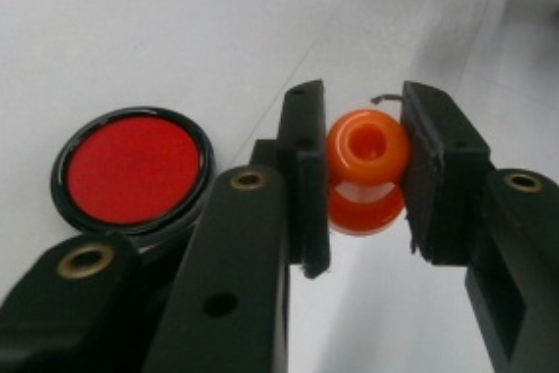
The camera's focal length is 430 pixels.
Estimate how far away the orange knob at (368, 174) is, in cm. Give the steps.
Real size ≈ 3.0 cm
Endpoints: (368, 110), (368, 232)
Apparent size = 232 − 110 = 122 px
Distance from the camera = focal length × real size / apparent size = 430 × 3.0 / 122 = 10.6 cm
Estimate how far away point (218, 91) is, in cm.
23.3
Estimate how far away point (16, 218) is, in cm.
18.0
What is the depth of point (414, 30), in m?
0.286
